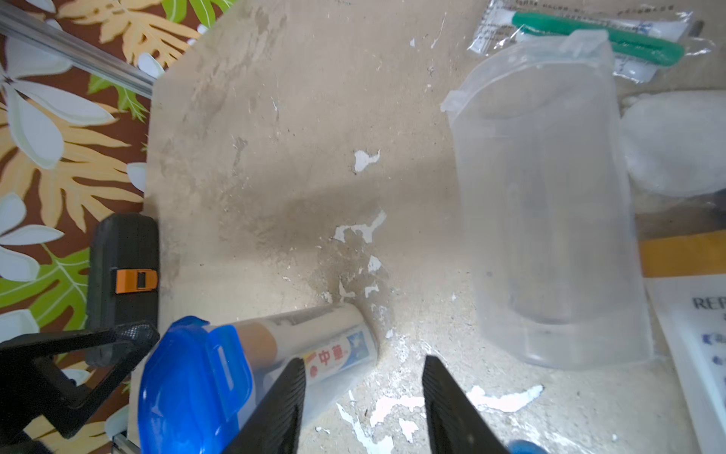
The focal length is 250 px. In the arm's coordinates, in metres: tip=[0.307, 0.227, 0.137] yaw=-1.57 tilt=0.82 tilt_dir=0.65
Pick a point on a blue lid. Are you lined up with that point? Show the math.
Blue lid: pixel (197, 385)
Going straight down, the gripper lands at: (450, 319)
Gap right in the image ≈ -0.080 m
Gap up in the image ≈ -0.015 m
Image right, in the arm's axes = (cos(yaw), sin(yaw)) = (cos(-1.57), sin(-1.57)) = (0.001, -1.000)
Image up, in the arm's axes = (-sin(yaw), cos(yaw)) = (1.000, 0.001)
Move = gap right × image right + gap up × image up = -0.080 × (0.001, -1.000) + (-0.015) × (1.000, 0.001) = (-0.015, 0.080) m
Target = tip + move = (0.307, 0.227) + (-0.015, 0.080) = (0.292, 0.307) m
Length of the move = √((-0.015)² + 0.080²) = 0.081 m
Lined up (within 0.02 m)? 0.081 ≥ 0.02, so no
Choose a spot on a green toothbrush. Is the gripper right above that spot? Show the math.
Green toothbrush: pixel (651, 49)
Going straight down, the gripper lands at: (450, 319)
Gap right in the image ≈ 0.123 m
Gap up in the image ≈ 0.153 m
Image right, in the arm's axes = (cos(yaw), sin(yaw)) = (cos(-1.57), sin(-1.57)) = (0.001, -1.000)
Image up, in the arm's axes = (-sin(yaw), cos(yaw)) = (1.000, 0.001)
Move = gap right × image right + gap up × image up = 0.123 × (0.001, -1.000) + 0.153 × (1.000, 0.001) = (0.153, -0.123) m
Target = tip + move = (0.307, 0.227) + (0.153, -0.123) = (0.460, 0.104) m
Length of the move = √(0.153² + (-0.123)²) = 0.196 m
Lined up (within 0.02 m)? 0.196 ≥ 0.02, so no
